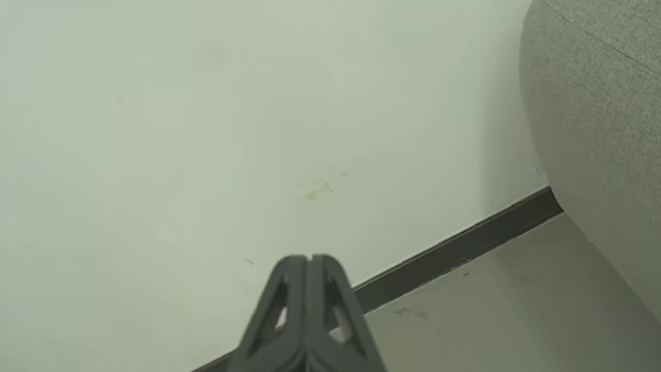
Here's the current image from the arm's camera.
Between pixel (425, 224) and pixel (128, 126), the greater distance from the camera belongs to pixel (425, 224).
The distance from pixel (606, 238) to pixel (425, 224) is 26.6 centimeters.
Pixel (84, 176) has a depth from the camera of 61.0 centimeters.
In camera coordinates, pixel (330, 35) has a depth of 55.6 centimeters.
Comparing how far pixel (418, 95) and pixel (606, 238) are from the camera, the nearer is pixel (606, 238).
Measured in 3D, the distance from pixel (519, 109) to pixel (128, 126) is 41.6 centimeters.
